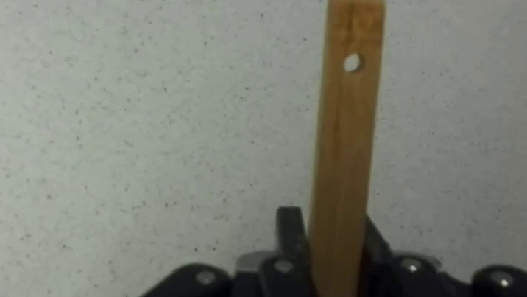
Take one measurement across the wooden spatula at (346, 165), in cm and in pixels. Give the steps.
Real size ≈ 1.4 cm
Endpoints: (314, 163), (370, 168)
Apparent size = √((370 − 314)² + (168 − 163)²) = 56 px
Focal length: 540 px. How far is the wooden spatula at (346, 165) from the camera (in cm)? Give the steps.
Depth = focal length × real size ÷ apparent size = 540 × 1.4 ÷ 56 = 13.5 cm
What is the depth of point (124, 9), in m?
0.315
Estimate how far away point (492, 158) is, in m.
0.399
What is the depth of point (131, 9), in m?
0.316
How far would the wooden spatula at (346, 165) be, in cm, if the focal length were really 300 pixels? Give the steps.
Depth = focal length × real size ÷ apparent size = 300 × 1.4 ÷ 56 = 7.5 cm
